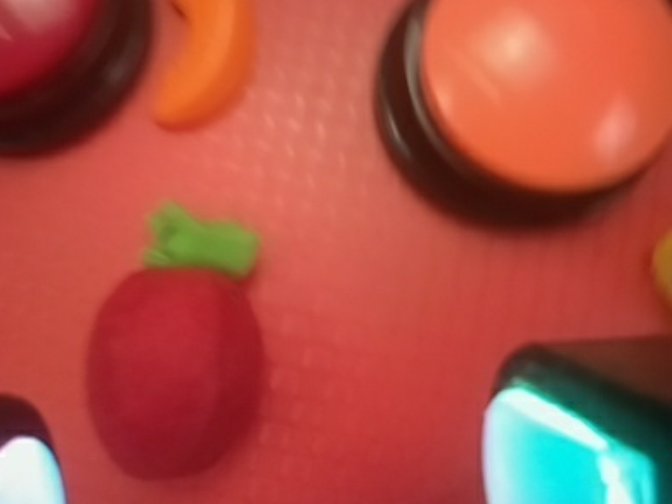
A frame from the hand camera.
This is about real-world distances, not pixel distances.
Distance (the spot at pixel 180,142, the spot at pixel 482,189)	0.09 m
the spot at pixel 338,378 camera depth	0.17 m
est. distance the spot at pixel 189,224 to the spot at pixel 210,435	0.05 m
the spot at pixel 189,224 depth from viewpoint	0.15 m
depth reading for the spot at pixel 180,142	0.17 m
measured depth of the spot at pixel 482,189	0.16 m
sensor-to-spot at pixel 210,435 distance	0.14 m
